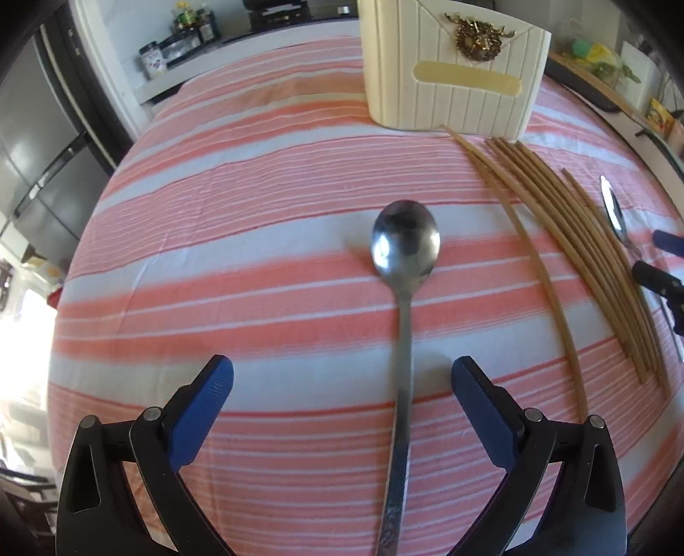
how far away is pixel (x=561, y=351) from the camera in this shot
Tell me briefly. Approximately 4.0 inches.
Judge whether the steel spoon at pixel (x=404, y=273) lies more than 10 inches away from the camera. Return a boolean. false
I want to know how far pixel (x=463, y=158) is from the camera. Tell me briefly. 6.7 inches from the camera.
